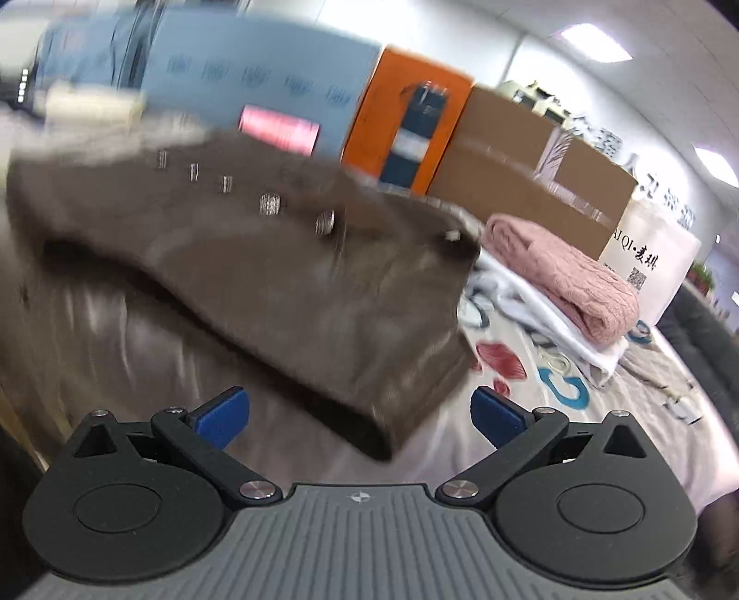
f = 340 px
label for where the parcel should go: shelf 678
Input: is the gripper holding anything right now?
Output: no, nothing
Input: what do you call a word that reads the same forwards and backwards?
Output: a palindrome
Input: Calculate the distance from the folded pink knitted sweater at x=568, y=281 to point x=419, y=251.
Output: Looks like 183mm.
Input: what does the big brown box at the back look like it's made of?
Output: it looks like it's made of cardboard.
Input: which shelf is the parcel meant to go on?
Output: shelf 678
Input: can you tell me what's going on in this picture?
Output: an open gripper with blue pads faces a table with a dark brown cloth spread on it, a folded pink textured cloth on something white to the right, and boxes behind.
